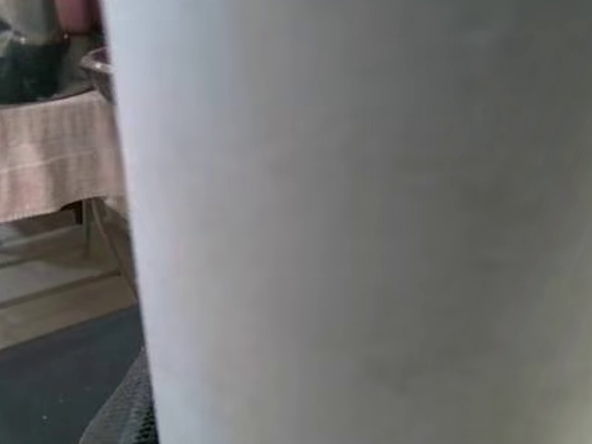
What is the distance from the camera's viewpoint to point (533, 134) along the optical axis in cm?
4.0

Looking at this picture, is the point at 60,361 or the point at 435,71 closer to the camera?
the point at 435,71

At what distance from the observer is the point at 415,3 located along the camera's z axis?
3.6cm

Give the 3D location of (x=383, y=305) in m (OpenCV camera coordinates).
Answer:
(0.007, 0.007, 0.044)

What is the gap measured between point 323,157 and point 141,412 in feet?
0.148

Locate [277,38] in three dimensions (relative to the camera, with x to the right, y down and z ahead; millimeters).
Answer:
(-1, -12, 36)

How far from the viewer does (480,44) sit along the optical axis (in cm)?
3.7

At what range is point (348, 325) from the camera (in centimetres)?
4.5

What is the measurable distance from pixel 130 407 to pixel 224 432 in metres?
0.021

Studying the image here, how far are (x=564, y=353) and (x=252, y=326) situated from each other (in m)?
0.028

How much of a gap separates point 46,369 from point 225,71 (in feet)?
1.093

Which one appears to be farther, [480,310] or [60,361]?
[60,361]

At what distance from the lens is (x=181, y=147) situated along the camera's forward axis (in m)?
0.041

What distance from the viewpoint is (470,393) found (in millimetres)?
49

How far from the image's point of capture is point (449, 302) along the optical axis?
4.5cm

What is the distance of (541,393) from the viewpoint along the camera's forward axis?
0.051m

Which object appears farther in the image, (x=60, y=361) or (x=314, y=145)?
(x=60, y=361)

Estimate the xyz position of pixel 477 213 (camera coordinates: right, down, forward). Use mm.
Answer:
(14, -1, 42)

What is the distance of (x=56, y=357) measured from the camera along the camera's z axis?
0.328m

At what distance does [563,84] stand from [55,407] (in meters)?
0.320
